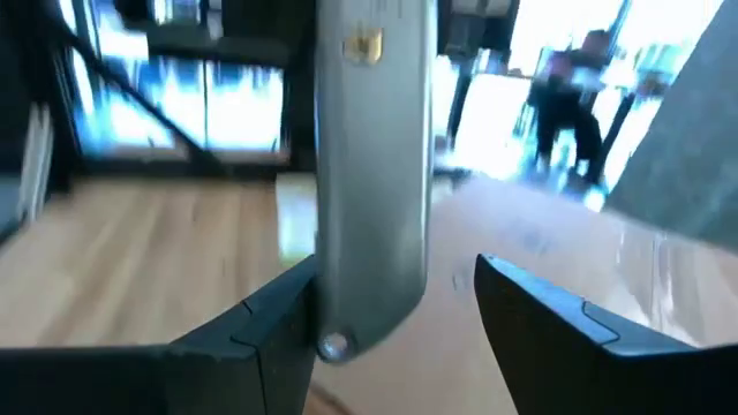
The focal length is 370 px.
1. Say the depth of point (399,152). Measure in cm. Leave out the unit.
8.1
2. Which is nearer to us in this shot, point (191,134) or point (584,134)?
point (191,134)
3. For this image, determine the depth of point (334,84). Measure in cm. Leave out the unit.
7.8
